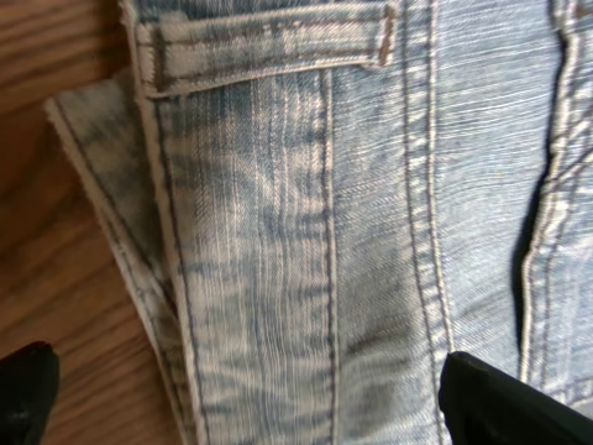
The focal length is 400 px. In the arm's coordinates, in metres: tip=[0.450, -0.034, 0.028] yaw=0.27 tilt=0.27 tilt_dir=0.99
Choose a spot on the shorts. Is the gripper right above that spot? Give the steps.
Shorts: pixel (351, 247)
Spot straight below the gripper: (227, 299)
Error right in the image ≈ 0.041 m
Error up in the image ≈ 0.014 m
Image right, in the arm's axes = (cos(yaw), sin(yaw)) = (cos(0.27), sin(0.27)) = (0.964, 0.267)
Image up, in the arm's axes = (-sin(yaw), cos(yaw)) = (-0.267, 0.964)
Move = error right × image right + error up × image up = 0.041 × (0.964, 0.267) + 0.014 × (-0.267, 0.964) = (0.036, 0.024) m
Goal = tip + move = (0.450, -0.034) + (0.036, 0.024) = (0.486, -0.010) m
Length of the move = √(0.036² + 0.024²) = 0.043 m
Lined up (within 0.02 m)? 0.043 ≥ 0.02, so no
